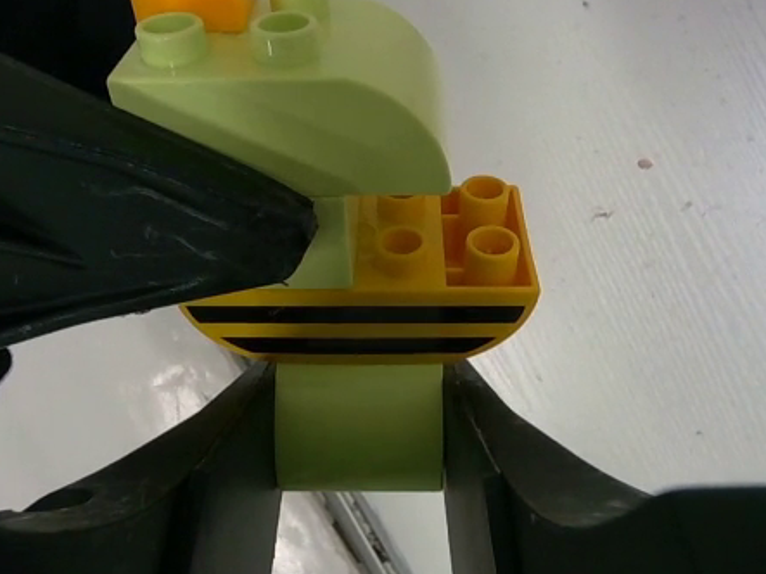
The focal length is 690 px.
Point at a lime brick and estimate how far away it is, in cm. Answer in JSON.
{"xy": [360, 441], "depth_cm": 13.1}
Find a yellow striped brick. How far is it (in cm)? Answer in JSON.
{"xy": [386, 301], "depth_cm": 11.5}
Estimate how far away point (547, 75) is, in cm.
29.2
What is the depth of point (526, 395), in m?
0.33
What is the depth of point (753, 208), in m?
0.28
